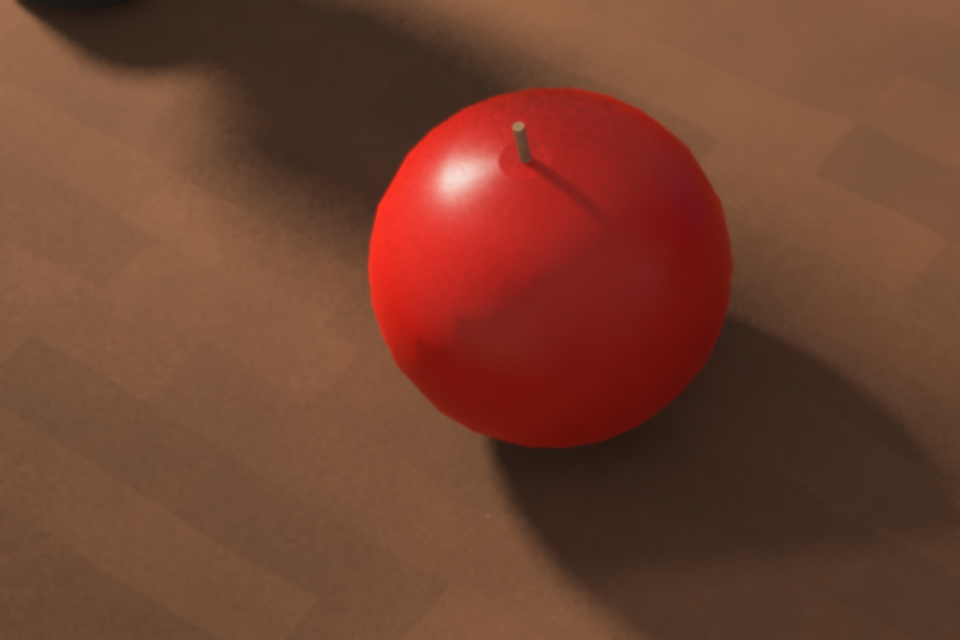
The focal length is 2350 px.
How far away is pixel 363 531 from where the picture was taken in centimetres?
53.1

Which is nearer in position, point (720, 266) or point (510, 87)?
point (720, 266)

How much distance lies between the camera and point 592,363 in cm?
48.7

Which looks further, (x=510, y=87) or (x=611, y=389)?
(x=510, y=87)

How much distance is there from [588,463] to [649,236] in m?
0.068

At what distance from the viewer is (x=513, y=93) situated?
51.3 cm

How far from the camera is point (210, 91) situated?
623mm

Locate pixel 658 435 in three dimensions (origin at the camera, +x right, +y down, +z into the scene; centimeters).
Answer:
(4.1, 2.6, 53.4)

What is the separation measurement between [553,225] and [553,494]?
74 millimetres

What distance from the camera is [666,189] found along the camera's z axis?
493 mm

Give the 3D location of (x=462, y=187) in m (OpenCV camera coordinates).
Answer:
(-0.004, -0.028, 0.492)

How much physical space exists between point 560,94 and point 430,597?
0.114 metres

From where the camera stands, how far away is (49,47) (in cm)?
64.3

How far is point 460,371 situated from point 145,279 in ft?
0.407

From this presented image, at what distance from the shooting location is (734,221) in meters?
0.567

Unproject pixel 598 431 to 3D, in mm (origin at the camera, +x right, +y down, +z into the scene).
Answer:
(25, 24, 505)

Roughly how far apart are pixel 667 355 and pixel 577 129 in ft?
0.168

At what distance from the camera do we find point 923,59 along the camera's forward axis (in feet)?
1.931

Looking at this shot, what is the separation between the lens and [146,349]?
57.3cm
